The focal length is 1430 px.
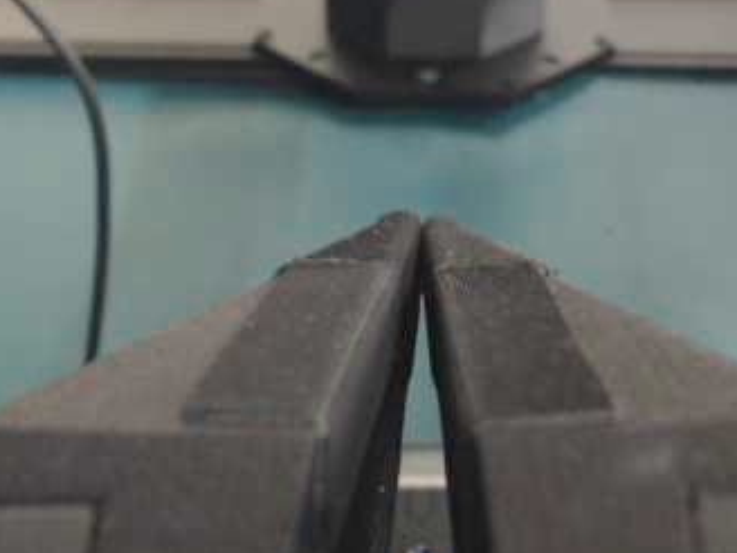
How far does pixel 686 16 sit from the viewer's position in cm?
82.7

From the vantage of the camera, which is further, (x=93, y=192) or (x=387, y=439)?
(x=93, y=192)

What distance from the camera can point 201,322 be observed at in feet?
0.291

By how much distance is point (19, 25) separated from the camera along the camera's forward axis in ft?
2.679

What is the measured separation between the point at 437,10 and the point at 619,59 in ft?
0.369

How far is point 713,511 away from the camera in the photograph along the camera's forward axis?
0.198 ft

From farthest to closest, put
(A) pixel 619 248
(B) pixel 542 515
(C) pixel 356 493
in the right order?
1. (A) pixel 619 248
2. (C) pixel 356 493
3. (B) pixel 542 515

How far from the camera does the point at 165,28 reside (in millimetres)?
816

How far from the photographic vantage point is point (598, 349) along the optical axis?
80 millimetres

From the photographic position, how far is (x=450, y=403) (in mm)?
82

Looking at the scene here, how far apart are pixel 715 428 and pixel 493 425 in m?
0.010

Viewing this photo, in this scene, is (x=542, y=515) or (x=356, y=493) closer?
(x=542, y=515)

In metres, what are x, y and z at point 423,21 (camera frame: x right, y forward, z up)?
(0.028, 0.722, 0.130)

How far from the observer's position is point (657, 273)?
607 mm

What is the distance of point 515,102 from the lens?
72.6cm

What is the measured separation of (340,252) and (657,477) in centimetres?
5.1

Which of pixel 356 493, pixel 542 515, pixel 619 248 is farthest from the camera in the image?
pixel 619 248

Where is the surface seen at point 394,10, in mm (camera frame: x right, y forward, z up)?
(13, 724, 136)

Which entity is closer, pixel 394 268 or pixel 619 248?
pixel 394 268

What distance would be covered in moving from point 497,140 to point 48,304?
235 millimetres

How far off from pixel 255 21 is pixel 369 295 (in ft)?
2.429

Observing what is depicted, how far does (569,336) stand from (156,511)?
0.096 ft

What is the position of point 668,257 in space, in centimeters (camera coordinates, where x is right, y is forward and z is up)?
(13.1, 61.8, 0.8)
